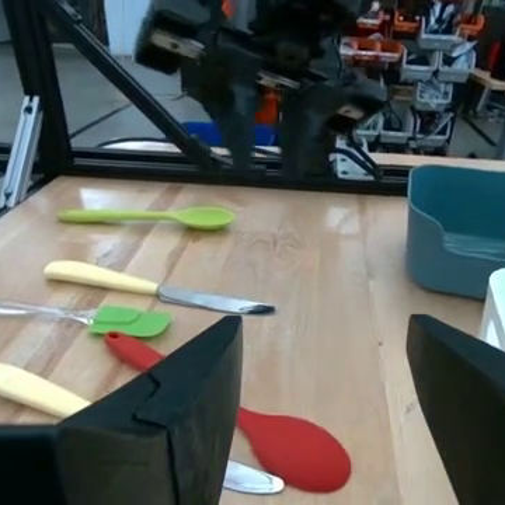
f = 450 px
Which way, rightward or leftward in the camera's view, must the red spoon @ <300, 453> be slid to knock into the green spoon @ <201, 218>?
leftward
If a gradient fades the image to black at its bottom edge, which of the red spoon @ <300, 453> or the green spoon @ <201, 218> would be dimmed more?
the red spoon
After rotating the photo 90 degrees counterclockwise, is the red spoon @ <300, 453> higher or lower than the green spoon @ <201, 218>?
higher
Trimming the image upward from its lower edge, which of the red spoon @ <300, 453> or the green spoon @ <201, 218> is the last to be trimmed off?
the green spoon
